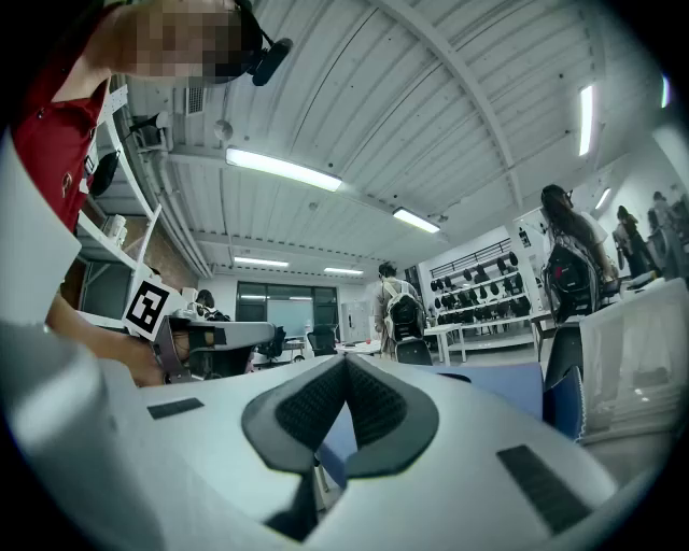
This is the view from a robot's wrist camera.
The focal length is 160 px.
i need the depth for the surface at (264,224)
300.6 centimeters
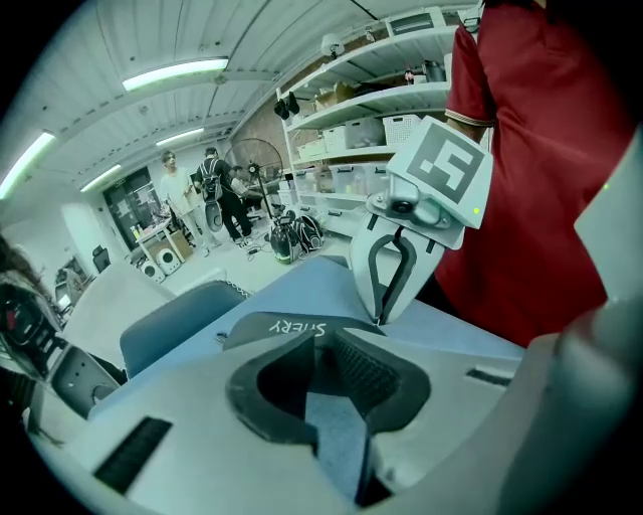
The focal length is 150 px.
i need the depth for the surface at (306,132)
199.9 centimeters
